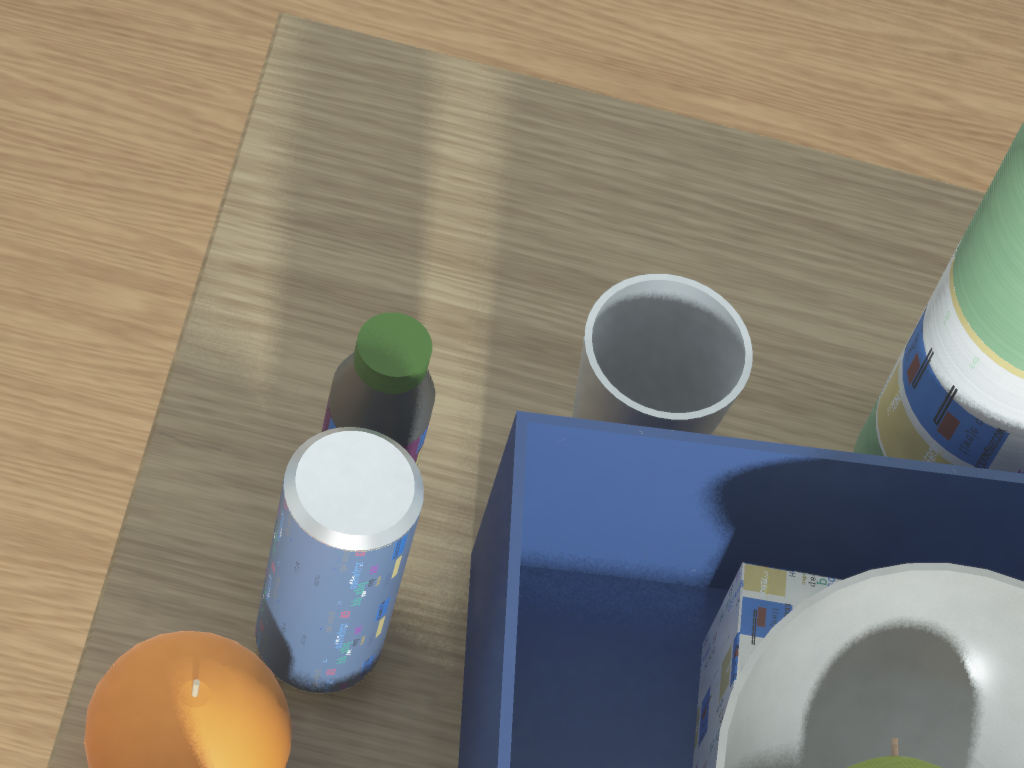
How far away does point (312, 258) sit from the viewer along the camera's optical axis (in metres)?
1.284

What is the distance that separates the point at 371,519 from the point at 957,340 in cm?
25.2

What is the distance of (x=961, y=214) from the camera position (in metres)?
1.356

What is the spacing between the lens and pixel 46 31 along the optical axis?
2.295 metres

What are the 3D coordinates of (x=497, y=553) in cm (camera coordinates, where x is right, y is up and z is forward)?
(-0.6, -6.6, 112.2)

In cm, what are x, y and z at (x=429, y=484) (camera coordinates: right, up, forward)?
(-3.6, -4.3, 123.3)

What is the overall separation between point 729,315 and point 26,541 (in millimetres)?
992

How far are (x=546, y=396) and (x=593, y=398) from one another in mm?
100

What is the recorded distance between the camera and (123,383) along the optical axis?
7.017 feet

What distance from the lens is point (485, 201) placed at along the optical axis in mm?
1315

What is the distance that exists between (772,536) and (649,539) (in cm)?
5.1

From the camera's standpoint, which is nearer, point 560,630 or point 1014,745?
point 1014,745

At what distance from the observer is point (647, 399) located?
49.02 inches

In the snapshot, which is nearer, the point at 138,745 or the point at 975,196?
the point at 138,745

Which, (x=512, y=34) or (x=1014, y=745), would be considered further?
(x=512, y=34)

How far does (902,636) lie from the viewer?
3.605 feet

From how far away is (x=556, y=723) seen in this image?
1.181 m

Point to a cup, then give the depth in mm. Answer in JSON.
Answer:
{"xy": [662, 356], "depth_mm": 1221}
